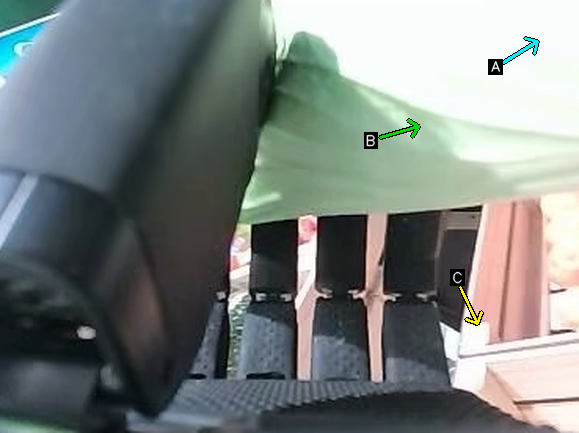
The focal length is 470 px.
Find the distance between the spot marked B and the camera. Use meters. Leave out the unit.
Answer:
0.101
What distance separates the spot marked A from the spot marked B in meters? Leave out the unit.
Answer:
0.026
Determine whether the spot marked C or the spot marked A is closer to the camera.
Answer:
spot marked A
